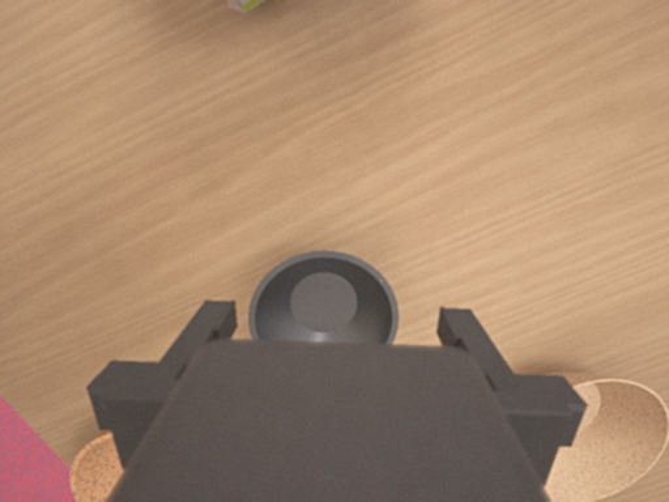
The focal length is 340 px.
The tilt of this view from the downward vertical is 18 deg.
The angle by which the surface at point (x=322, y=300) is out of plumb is 90 deg.
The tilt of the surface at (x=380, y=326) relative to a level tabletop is 56 deg.
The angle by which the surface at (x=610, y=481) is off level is 62 deg.
